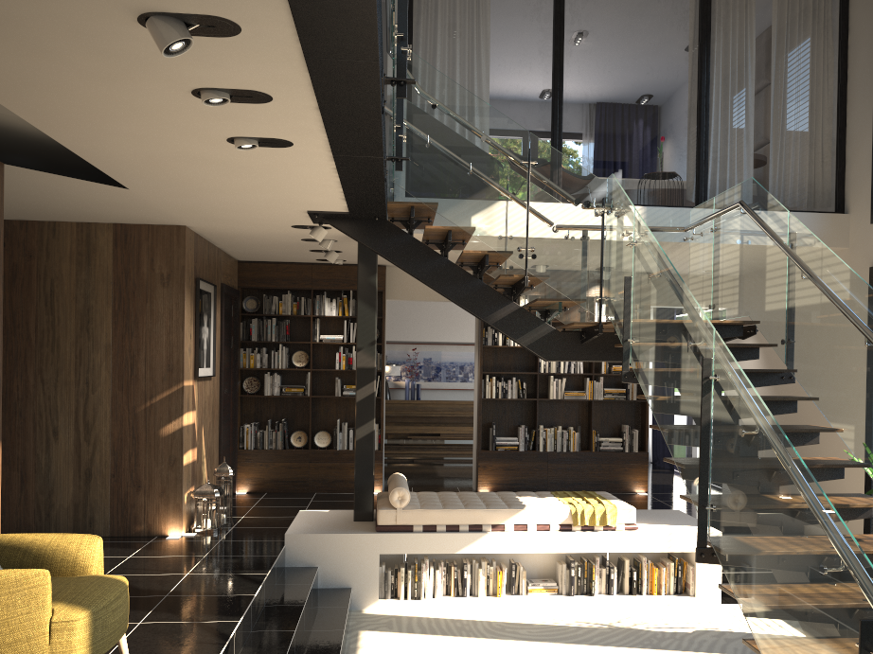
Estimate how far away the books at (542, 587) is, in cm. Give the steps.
Edges: (527, 588), (557, 588)
Actual size ≈ 26.7 cm
Size in the image = 557 − 527 = 30 px
Focal length ≈ 840 px
Depth = focal length × actual size / size in the image = 840 × 26.7 / 30 = 747.6 cm
